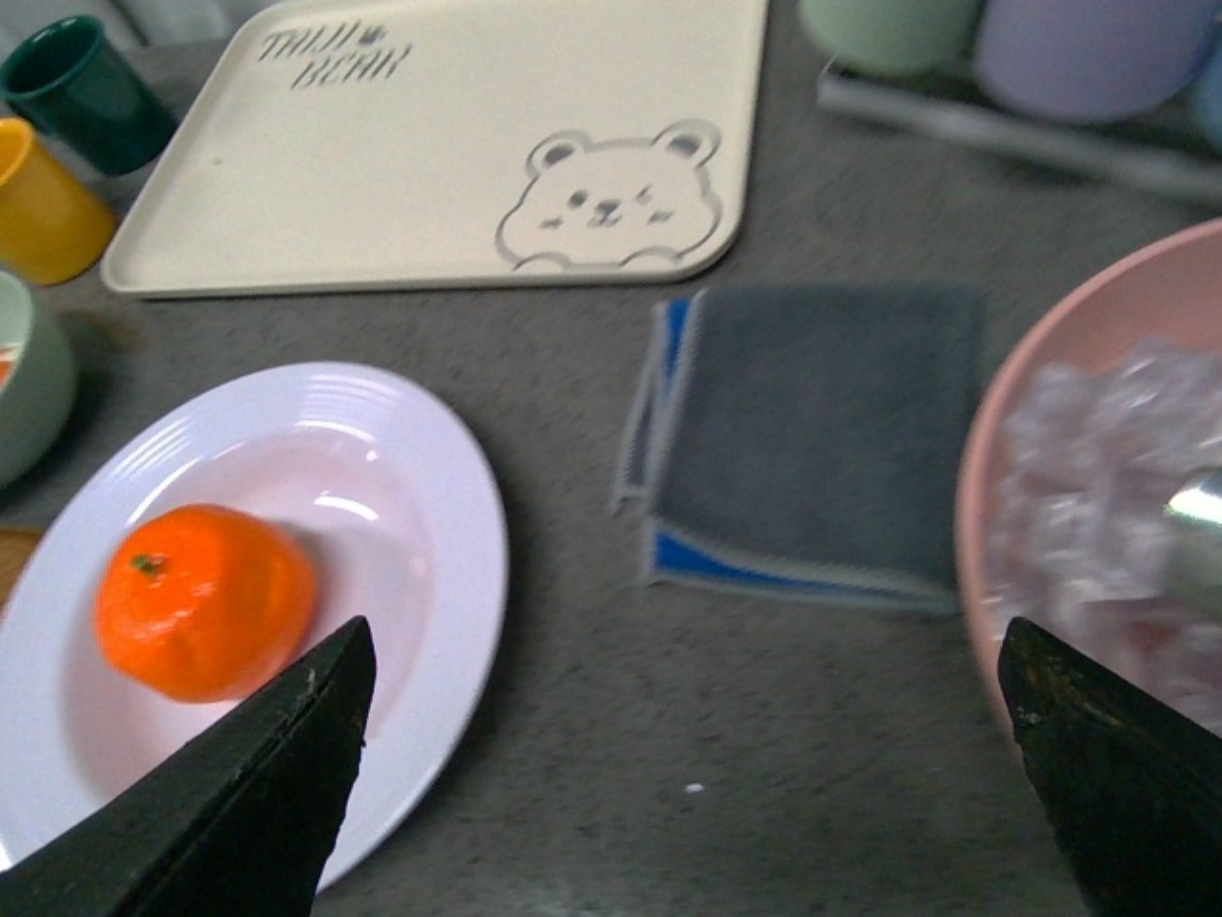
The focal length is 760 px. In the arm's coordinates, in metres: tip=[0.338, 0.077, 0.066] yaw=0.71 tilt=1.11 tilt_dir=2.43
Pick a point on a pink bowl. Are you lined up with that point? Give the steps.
Pink bowl: at (1165, 291)
Going straight down, the gripper lands at: (785, 818)
Offset right in the image: about 0.123 m
Offset up in the image: about 0.118 m
Image right, in the arm's axes = (cos(yaw), sin(yaw)) = (cos(0.71), sin(0.71)) = (0.758, 0.652)
Image up, in the arm's axes = (-sin(yaw), cos(yaw)) = (-0.652, 0.758)
Move = offset right * image right + offset up * image up = 0.123 * (0.758, 0.652) + 0.118 * (-0.652, 0.758) = (0.016, 0.170) m
Goal = tip + move = (0.338, 0.077) + (0.016, 0.170) = (0.354, 0.247) m
Distance to move = sqrt(0.016^2 + 0.170^2) = 0.171 m
Lined up (within 0.02 m)? 0.171 >= 0.02, so no
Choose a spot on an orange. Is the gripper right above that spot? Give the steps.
Orange: at (205, 593)
Going straight down, the gripper lands at: (785, 818)
Offset right in the image: about -0.188 m
Offset up in the image: about 0.068 m
Image right, in the arm's axes = (cos(yaw), sin(yaw)) = (cos(0.71), sin(0.71)) = (0.758, 0.652)
Image up, in the arm's axes = (-sin(yaw), cos(yaw)) = (-0.652, 0.758)
Move = offset right * image right + offset up * image up = -0.188 * (0.758, 0.652) + 0.068 * (-0.652, 0.758) = (-0.187, -0.071) m
Goal = tip + move = (0.338, 0.077) + (-0.187, -0.071) = (0.151, 0.006) m
Distance to move = sqrt((-0.187)^2 + (-0.071)^2) = 0.200 m
Lined up (within 0.02 m)? 0.200 >= 0.02, so no
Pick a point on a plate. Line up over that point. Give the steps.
Plate: at (340, 453)
Going straight down, the gripper lands at: (785, 818)
Offset right in the image: about -0.173 m
Offset up in the image: about 0.146 m
Image right, in the arm's axes = (cos(yaw), sin(yaw)) = (cos(0.71), sin(0.71)) = (0.758, 0.652)
Image up, in the arm's axes = (-sin(yaw), cos(yaw)) = (-0.652, 0.758)
Move = offset right * image right + offset up * image up = -0.173 * (0.758, 0.652) + 0.146 * (-0.652, 0.758) = (-0.226, -0.002) m
Goal = tip + move = (0.338, 0.077) + (-0.226, -0.002) = (0.112, 0.075) m
Distance to move = sqrt((-0.226)^2 + (-0.002)^2) = 0.226 m
Lined up to begin with (within 0.02 m)? 0.226 >= 0.02, so no
